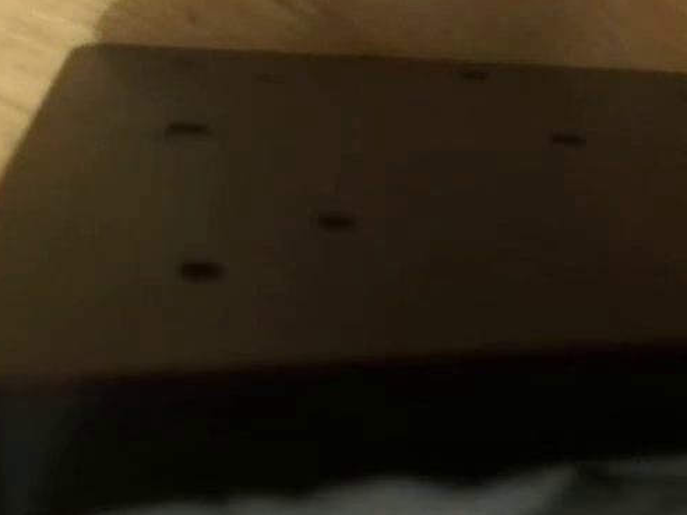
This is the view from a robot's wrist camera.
**Question:** Camera-to-surface at (242, 45) range? In millimetres, please.
**Answer:** 204 mm

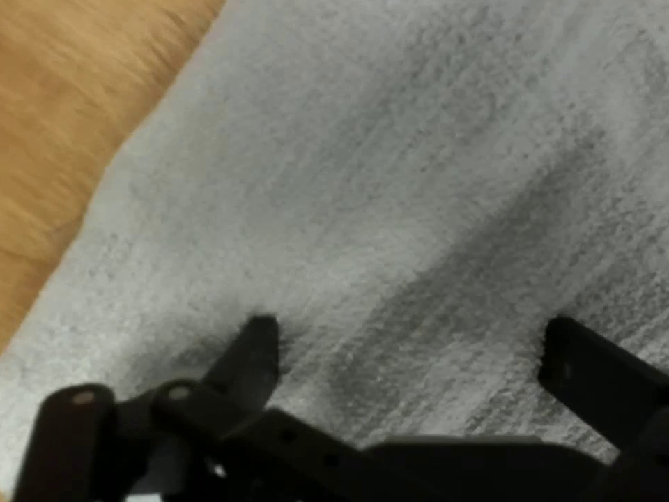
**Question:** Camera-to-surface at (30, 298) range? In millimetres, please.
**Answer:** 148 mm

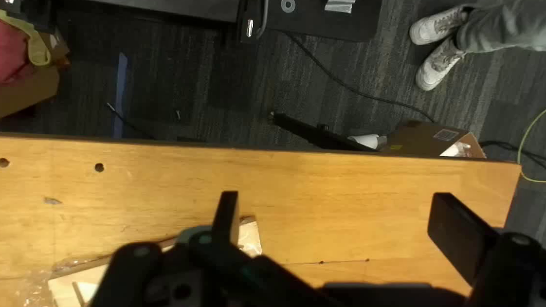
**Question:** Camera-to-surface at (529, 219) range? In millimetres, please.
**Answer:** 1860 mm

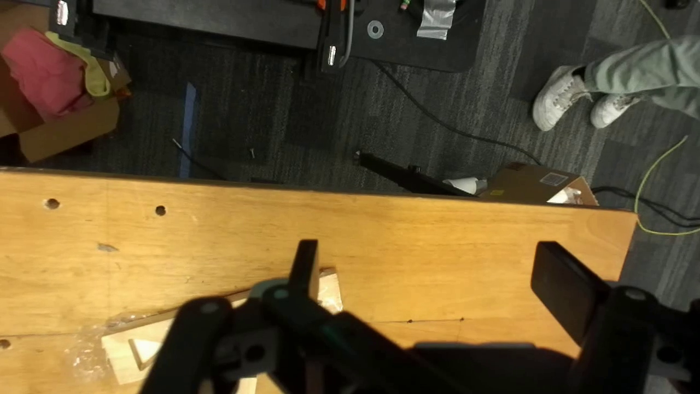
**Question:** Camera-to-surface at (130, 97) range? In millimetres, please.
**Answer:** 1115 mm

